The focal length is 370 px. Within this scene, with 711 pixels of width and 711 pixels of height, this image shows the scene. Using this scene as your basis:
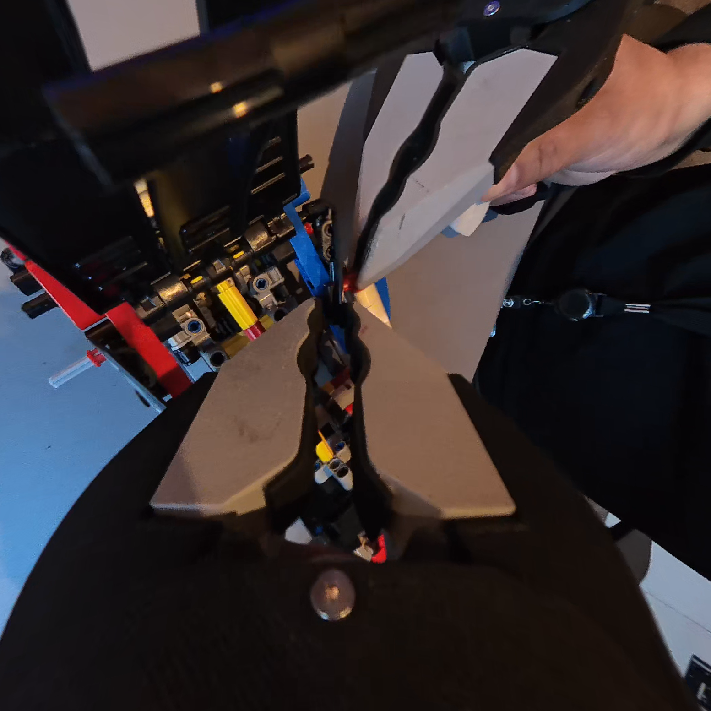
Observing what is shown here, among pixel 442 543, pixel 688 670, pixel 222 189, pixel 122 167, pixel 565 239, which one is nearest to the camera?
pixel 122 167

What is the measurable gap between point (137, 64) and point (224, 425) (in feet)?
0.207

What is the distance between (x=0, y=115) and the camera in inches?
1.70

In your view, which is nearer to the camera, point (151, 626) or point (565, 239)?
point (151, 626)

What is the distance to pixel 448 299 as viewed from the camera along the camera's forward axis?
0.818 ft

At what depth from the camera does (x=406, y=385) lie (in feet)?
0.304

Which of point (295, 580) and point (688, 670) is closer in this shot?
point (295, 580)

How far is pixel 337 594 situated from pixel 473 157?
137 mm

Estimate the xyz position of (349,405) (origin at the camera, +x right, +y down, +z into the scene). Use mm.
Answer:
(-3, 19, 148)

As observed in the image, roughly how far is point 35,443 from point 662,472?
0.390 metres

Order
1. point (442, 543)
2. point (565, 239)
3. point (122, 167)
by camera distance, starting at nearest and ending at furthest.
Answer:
point (122, 167)
point (442, 543)
point (565, 239)

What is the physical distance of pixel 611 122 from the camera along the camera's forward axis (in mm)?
159

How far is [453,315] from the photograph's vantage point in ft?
0.835

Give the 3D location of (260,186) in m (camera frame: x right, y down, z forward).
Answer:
(-0.028, -0.050, 0.103)

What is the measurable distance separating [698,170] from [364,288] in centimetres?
32.8

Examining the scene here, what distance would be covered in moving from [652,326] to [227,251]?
1.026 ft

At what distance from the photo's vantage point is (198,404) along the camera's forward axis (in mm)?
84

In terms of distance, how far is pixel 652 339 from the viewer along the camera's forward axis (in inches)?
11.33

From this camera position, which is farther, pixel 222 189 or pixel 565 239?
pixel 565 239

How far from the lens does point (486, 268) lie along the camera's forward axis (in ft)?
0.861

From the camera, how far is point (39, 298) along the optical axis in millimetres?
104

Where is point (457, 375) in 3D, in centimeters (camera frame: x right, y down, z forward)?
(2.6, 0.5, 9.7)

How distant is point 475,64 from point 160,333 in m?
0.150
